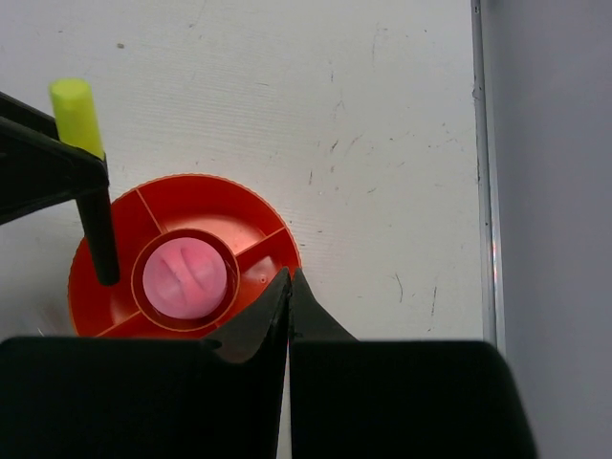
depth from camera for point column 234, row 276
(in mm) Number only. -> 219
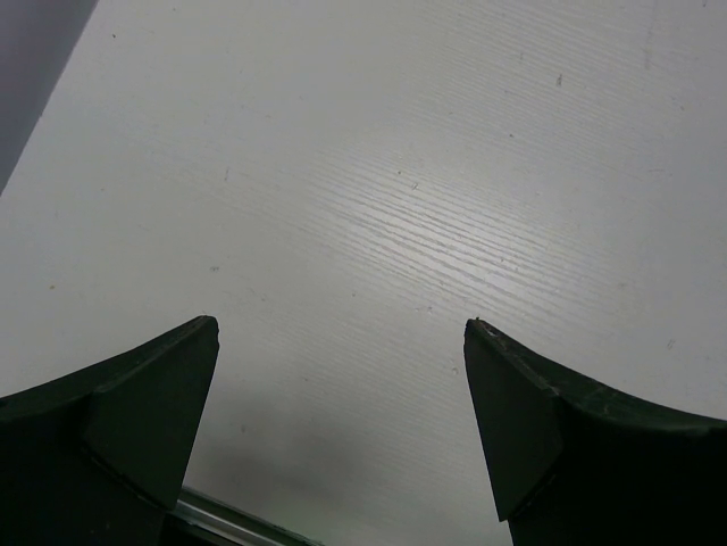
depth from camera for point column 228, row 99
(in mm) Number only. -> 305
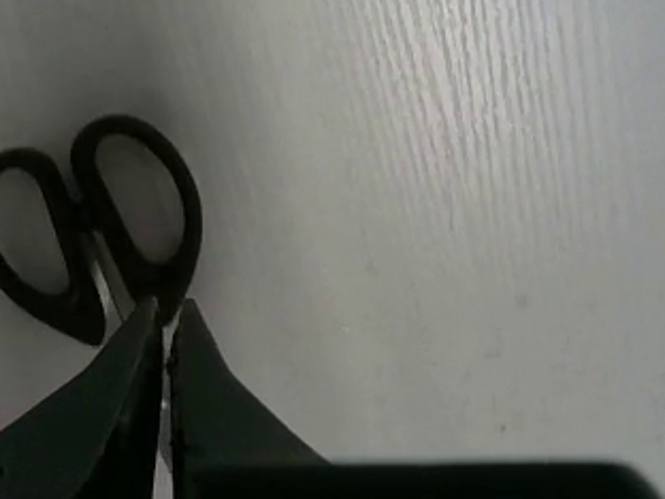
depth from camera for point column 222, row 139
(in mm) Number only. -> 225
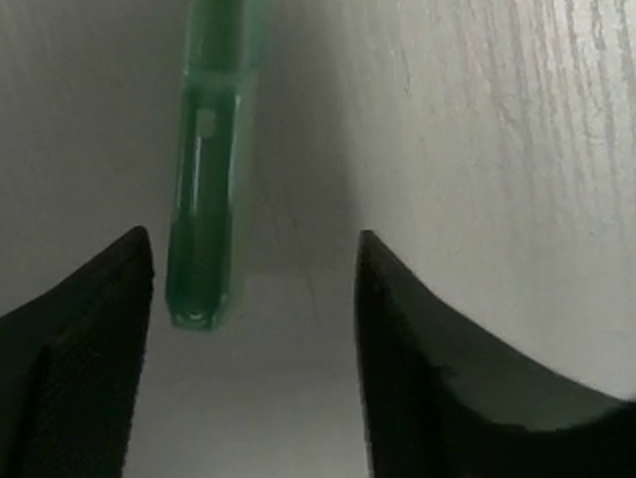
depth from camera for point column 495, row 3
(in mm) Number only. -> 141
